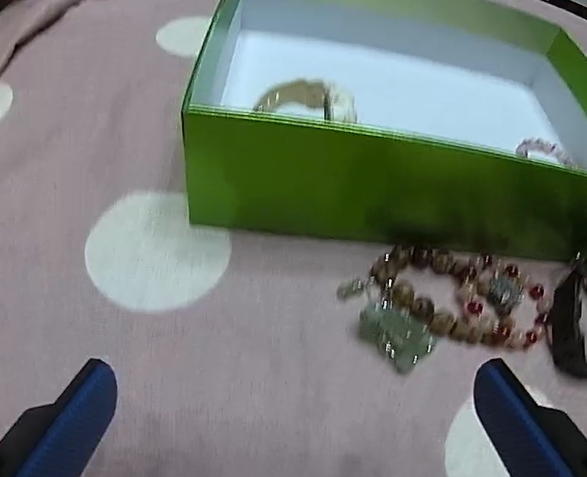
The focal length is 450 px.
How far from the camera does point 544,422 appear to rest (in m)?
0.08

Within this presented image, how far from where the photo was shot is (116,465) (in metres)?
0.15

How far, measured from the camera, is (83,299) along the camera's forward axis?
18.5cm

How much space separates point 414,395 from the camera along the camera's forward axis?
181 mm

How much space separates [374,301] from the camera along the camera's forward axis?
0.675 feet

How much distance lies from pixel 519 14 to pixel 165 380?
36.5 cm

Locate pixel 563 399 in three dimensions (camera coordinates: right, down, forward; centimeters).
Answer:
(13.7, 8.2, 18.5)

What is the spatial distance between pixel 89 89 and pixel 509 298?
0.29 meters

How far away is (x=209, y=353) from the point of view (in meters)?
0.18

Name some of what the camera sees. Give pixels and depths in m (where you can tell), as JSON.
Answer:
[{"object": "pink bead bracelet", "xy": [543, 149]}, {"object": "cream watch", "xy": [309, 100], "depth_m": 0.259}, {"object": "green pendant", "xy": [395, 338], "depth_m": 0.187}, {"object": "green box", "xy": [410, 204], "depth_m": 0.199}]

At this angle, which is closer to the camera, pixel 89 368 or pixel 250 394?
pixel 89 368

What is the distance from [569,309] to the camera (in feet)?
0.63

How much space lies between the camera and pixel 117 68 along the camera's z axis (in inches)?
11.35

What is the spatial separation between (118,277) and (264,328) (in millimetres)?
72

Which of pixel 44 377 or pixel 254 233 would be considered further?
pixel 254 233

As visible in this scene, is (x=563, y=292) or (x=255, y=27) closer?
(x=563, y=292)

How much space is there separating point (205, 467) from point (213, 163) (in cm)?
12.3

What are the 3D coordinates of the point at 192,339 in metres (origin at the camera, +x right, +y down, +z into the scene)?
(-0.043, 0.043, 0.183)
